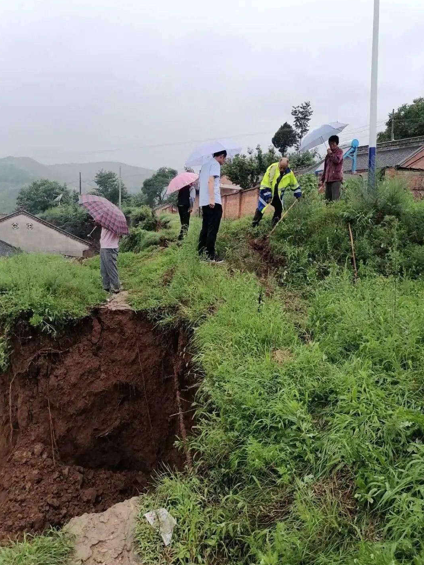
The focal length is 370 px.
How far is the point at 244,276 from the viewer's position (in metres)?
5.12

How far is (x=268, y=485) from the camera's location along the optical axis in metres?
2.34

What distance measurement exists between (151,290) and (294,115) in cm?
3373

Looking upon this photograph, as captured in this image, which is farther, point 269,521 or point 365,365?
point 365,365

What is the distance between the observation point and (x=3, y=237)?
28867mm

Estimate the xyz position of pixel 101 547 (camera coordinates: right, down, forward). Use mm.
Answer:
(-784, 1887, 2659)

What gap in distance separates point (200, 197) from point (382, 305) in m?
2.92

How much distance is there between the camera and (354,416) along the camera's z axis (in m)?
2.42

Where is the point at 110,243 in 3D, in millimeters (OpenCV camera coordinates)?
(-1531, -585, 5611)

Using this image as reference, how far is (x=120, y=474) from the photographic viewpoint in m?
4.40

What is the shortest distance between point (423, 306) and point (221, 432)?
2196 millimetres

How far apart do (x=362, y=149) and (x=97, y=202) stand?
24.0 metres

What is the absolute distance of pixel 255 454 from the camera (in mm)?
2393

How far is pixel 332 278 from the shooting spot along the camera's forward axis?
15.3ft

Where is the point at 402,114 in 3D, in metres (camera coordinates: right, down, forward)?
(15.33, -13.52, 30.09)

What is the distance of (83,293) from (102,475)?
232cm

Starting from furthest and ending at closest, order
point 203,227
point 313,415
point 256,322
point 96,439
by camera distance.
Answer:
point 203,227, point 96,439, point 256,322, point 313,415

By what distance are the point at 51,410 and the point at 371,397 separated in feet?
12.1

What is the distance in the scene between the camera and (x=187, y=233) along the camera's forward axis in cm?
760

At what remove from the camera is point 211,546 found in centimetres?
230

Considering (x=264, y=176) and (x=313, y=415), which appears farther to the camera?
(x=264, y=176)

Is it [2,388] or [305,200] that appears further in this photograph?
[305,200]

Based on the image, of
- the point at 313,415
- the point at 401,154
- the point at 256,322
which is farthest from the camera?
the point at 401,154
